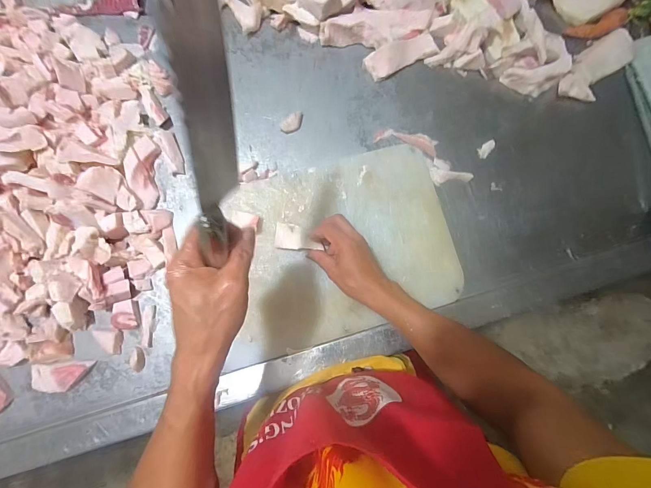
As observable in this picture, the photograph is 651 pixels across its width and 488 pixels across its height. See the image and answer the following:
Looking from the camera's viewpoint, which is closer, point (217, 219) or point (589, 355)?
point (217, 219)

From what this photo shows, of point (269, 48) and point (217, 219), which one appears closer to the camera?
point (217, 219)

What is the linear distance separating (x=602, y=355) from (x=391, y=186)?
1512 mm

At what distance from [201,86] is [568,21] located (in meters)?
0.80

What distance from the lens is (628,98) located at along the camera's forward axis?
2.092 feet

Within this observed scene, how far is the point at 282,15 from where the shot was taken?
59.7cm

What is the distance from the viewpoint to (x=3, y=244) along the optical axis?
0.49 m

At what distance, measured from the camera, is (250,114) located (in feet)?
1.90

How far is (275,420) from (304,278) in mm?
235

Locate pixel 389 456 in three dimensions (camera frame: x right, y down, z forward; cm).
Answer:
(4.7, 15.5, 22.9)

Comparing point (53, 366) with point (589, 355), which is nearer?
point (53, 366)

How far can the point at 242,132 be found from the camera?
570 mm

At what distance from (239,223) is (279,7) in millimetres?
426

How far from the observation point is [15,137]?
1.623 ft

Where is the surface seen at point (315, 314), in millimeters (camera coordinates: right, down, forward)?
(-17, 118, 524)

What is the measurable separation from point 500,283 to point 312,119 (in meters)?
0.46

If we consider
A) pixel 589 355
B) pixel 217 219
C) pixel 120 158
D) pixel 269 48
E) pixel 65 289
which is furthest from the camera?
pixel 589 355

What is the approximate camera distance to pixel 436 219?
1.818ft

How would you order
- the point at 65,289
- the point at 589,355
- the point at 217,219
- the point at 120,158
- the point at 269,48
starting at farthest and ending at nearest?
the point at 589,355 → the point at 269,48 → the point at 120,158 → the point at 65,289 → the point at 217,219

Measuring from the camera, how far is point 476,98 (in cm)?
61.9

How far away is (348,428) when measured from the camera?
0.28 meters

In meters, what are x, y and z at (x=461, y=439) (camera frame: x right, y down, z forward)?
(0.096, 0.137, 0.221)

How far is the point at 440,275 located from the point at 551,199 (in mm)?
273
